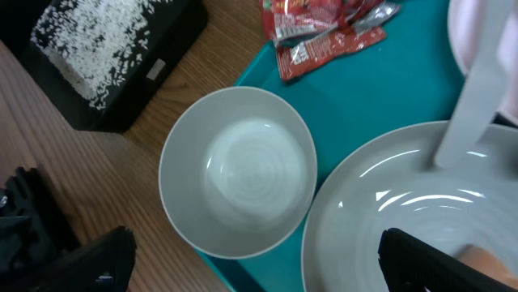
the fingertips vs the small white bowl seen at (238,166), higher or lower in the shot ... Lower
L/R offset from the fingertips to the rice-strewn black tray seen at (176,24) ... Left by 0.076 m
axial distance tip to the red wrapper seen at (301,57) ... 0.157 m
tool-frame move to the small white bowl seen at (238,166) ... Left by 0.017 m, down by 0.042 m, forward by 0.130 m
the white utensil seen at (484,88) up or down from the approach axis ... Up
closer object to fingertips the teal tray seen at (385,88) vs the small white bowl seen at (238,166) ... The small white bowl
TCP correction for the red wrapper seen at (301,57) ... Right by 0.036 m, up by 0.046 m
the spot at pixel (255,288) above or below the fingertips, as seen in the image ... Below
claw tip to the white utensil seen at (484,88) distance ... 0.173 m
